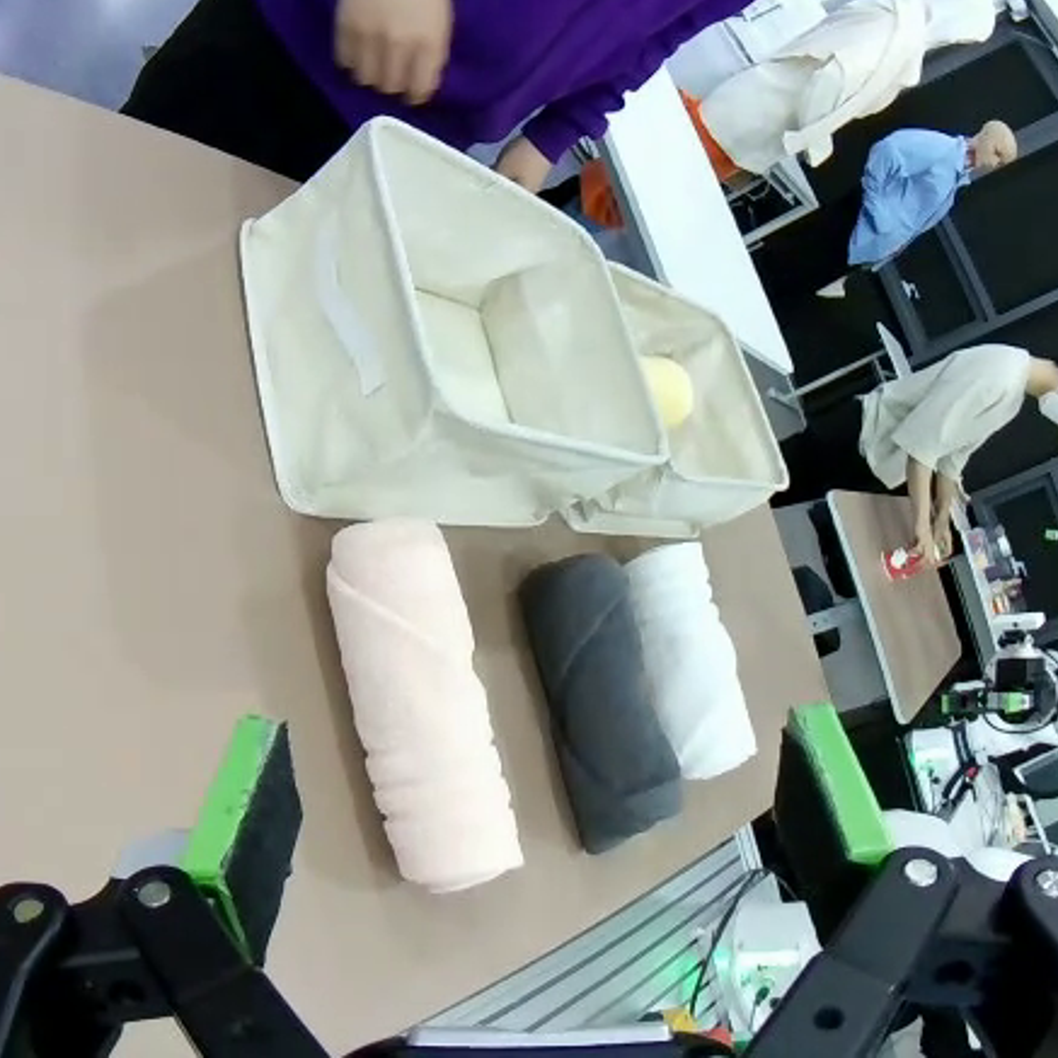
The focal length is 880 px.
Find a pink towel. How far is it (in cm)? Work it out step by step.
Position in the image: (395, 599)
Opposite edges: (378, 522), (462, 888)
Apparent span = sqrt((462 - 378)^2 + (888 - 522)^2) = 376 px
True span ≈ 21.5 cm
Depth = focal length * true span / apparent span = 880 * 21.5 / 376 = 50.3 cm
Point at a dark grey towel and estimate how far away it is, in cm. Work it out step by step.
Position in the image: (616, 756)
Opposite edges: (562, 560), (637, 833)
Apparent span = sqrt((637 - 562)^2 + (833 - 560)^2) = 283 px
True span ≈ 20.9 cm
Depth = focal length * true span / apparent span = 880 * 20.9 / 283 = 65.0 cm
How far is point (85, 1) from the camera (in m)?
1.601
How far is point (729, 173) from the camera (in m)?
2.285
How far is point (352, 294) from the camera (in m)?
0.506
